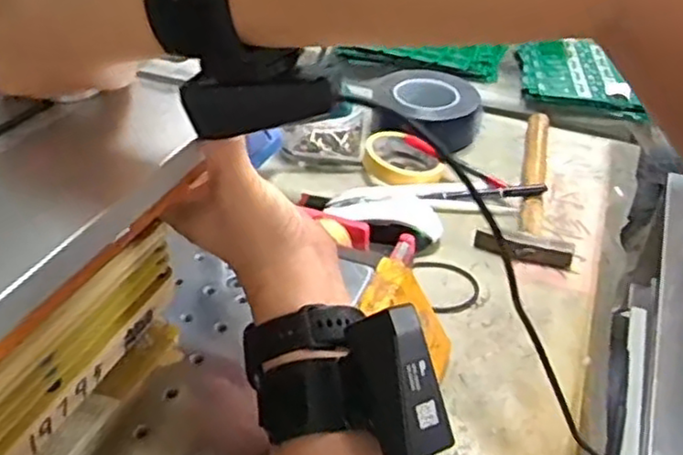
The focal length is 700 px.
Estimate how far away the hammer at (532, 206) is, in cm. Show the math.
Edge pixels: (536, 113), (536, 265)
Physical span parallel to the image plane ~ 17.0 cm
Apparent span = 265 - 113 = 152 px
Depth = focal length * physical span / apparent span = 700 * 17.0 / 152 = 78.3 cm
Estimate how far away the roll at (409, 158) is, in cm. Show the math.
Edge pixels: (362, 160), (445, 169)
Physical span parallel to the image plane ~ 9.6 cm
Apparent span = sqrt((445 - 362)**2 + (169 - 160)**2) = 83 px
Depth = focal length * physical span / apparent span = 700 * 9.6 / 83 = 81.0 cm
